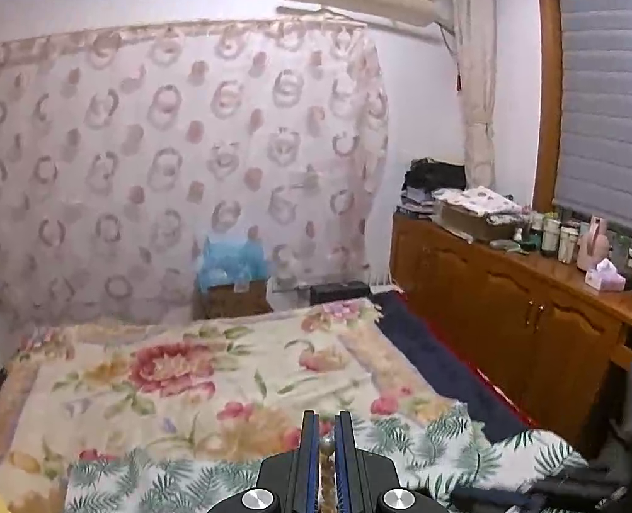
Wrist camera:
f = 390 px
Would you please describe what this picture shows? It shows a bedroom with a floral-covered bed, a patterned curtain, and a long wooden cabinet with various items on top, seen from behind a dark gripper.
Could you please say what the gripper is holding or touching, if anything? There seems to be a small, round, shiny bead-like object between the gripper's jaws, though it's hard to tell whether it is being held.
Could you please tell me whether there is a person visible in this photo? No, there isn't.
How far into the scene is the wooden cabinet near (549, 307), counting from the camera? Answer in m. 1.31 m.
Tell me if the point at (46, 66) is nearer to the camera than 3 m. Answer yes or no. Yes.
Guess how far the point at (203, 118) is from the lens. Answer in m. 1.84 m.
